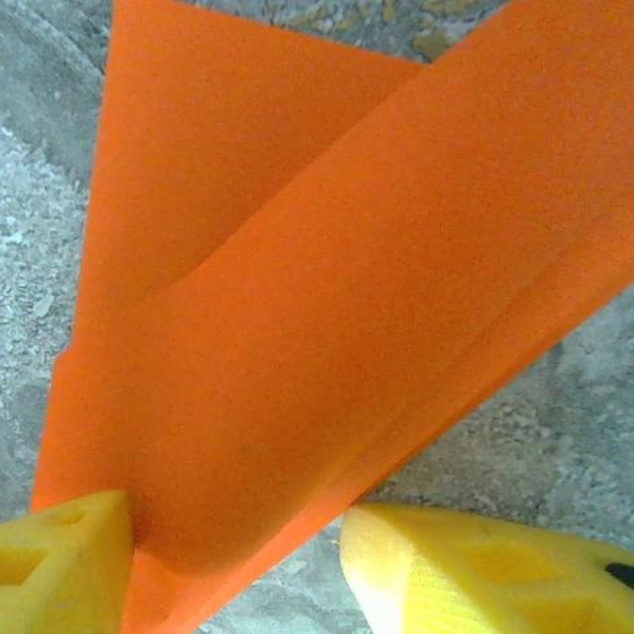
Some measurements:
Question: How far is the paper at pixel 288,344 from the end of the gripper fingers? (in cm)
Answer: About 4 cm.

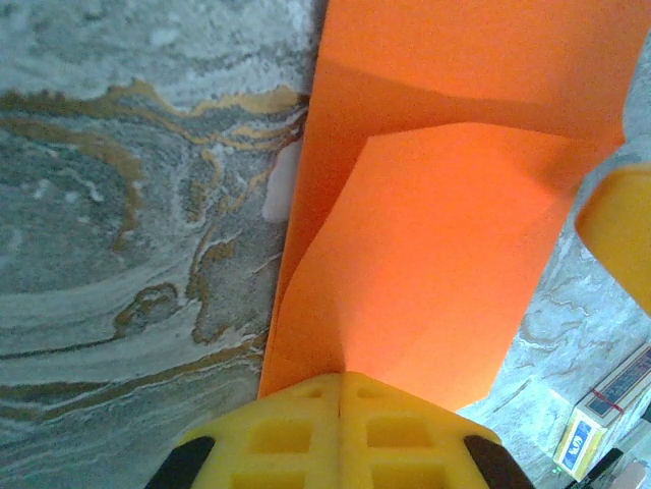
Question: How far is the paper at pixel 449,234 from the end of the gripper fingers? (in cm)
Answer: About 4 cm.

